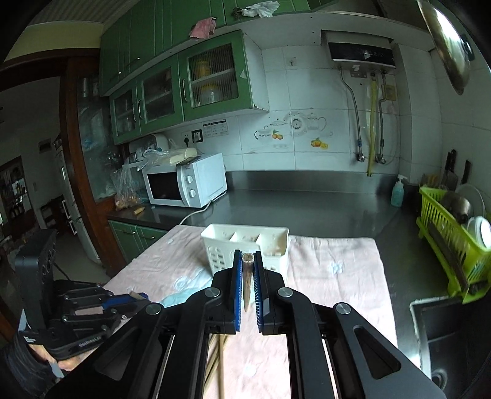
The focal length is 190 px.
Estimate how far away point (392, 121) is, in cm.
72.9
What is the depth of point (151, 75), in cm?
79.9
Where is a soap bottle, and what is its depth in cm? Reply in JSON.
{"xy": [398, 191], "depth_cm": 72.6}
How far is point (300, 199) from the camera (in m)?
0.980
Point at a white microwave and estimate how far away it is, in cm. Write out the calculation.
Location: (191, 184)
Endpoints: (181, 162), (192, 207)
Span in the image = √((192 − 181)² + (207 − 162)²) = 46 px
Real span ≈ 24.6 cm
Depth = focal length × real span / span in the image = 190 × 24.6 / 46 = 101.6 cm
